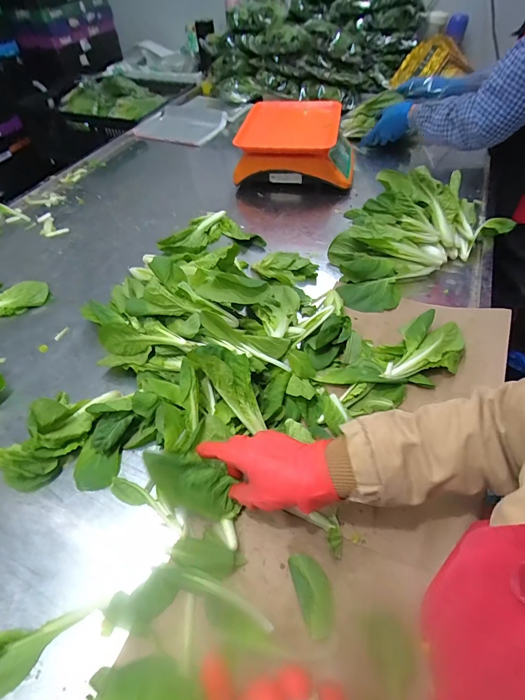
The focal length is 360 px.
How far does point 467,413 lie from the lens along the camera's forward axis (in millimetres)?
344

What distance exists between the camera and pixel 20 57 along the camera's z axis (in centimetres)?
133.5

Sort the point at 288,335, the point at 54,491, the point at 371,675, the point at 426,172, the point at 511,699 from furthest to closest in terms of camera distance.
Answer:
the point at 426,172 > the point at 288,335 > the point at 54,491 > the point at 371,675 > the point at 511,699

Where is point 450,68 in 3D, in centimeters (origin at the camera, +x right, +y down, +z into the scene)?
(57.3, -85.8, 111.0)

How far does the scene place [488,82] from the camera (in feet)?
2.296

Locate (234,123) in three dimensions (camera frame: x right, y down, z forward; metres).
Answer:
(-0.092, -0.736, 1.180)

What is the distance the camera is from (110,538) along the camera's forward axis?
1.395ft

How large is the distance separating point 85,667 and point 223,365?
13.12 inches

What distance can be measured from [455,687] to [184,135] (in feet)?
4.427

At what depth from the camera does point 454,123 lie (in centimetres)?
77.8

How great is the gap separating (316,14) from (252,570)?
1.482 metres

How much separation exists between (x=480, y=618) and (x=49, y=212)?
1.016 meters

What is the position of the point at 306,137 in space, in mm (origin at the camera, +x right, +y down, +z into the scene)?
(112, -538, 921)

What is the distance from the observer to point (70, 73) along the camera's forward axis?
138.3cm

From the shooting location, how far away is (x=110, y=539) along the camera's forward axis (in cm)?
42.5

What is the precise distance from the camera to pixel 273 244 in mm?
760

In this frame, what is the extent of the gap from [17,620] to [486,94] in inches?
43.27

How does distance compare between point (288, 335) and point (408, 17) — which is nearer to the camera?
point (288, 335)

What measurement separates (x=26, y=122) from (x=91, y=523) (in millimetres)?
1526

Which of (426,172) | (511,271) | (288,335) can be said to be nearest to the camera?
(288,335)

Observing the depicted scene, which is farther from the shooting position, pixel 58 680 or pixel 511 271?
pixel 511 271

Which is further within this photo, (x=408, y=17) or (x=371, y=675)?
(x=408, y=17)

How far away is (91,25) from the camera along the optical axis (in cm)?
139.0
